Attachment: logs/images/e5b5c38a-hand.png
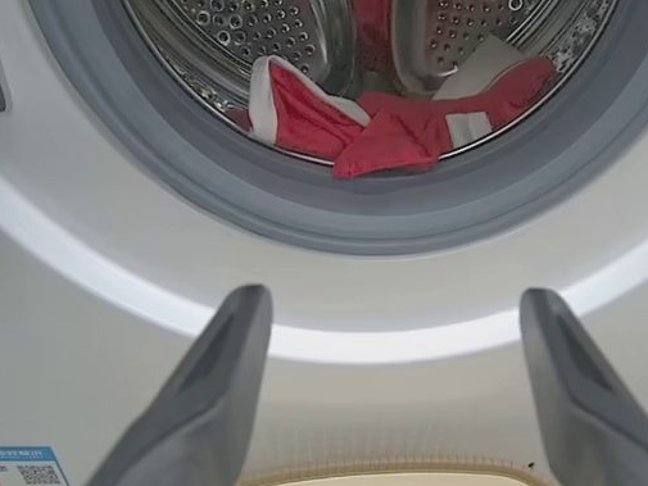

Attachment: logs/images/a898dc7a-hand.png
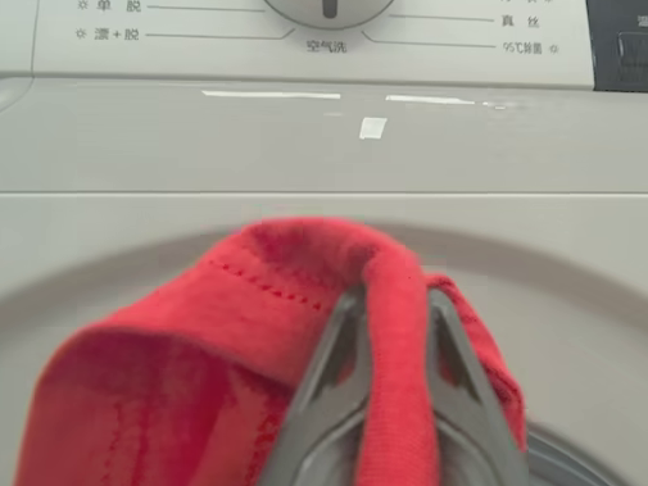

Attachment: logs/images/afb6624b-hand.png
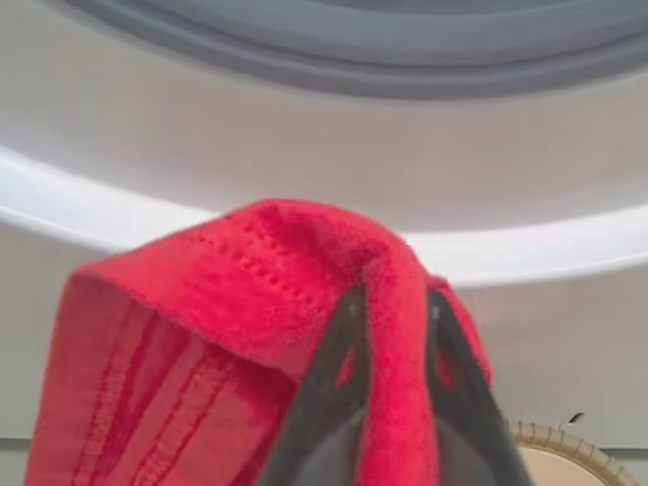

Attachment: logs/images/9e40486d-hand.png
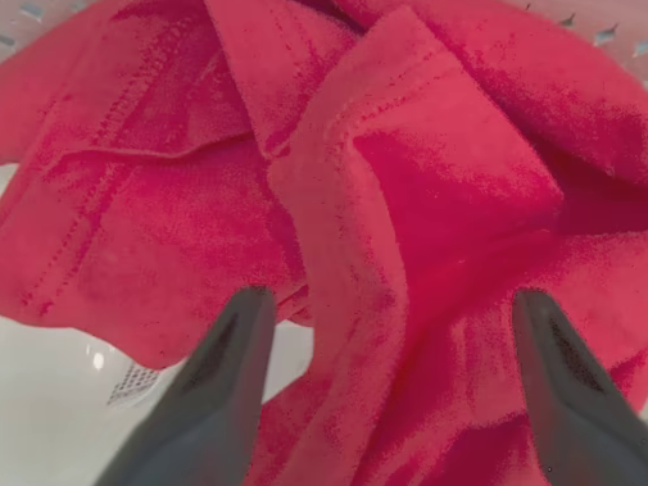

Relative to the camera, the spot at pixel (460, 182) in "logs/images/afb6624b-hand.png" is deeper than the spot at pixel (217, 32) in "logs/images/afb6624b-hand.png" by 4.2 cm.
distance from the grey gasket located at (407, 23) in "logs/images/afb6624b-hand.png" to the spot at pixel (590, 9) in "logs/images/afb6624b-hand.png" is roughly 5.0 cm
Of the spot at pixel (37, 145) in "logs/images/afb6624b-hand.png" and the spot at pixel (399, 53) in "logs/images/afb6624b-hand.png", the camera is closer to the spot at pixel (399, 53) in "logs/images/afb6624b-hand.png".
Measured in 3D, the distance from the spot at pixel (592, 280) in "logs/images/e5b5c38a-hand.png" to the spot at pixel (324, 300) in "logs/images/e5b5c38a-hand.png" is 16.0 cm.
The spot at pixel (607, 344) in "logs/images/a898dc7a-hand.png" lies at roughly 20.3 cm from the camera.
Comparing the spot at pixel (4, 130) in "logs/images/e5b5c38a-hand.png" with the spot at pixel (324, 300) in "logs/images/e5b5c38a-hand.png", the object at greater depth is the spot at pixel (324, 300) in "logs/images/e5b5c38a-hand.png".
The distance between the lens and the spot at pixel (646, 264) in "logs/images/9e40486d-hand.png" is 12.3 cm.
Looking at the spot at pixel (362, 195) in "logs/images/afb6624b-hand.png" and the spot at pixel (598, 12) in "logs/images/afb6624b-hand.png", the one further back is the spot at pixel (362, 195) in "logs/images/afb6624b-hand.png".
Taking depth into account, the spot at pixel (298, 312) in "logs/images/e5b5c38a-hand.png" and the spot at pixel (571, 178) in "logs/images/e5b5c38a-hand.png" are 17.7 cm apart.
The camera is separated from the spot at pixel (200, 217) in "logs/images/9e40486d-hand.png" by 15.5 cm.
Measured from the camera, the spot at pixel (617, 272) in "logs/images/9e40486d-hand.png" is 12.4 cm away.
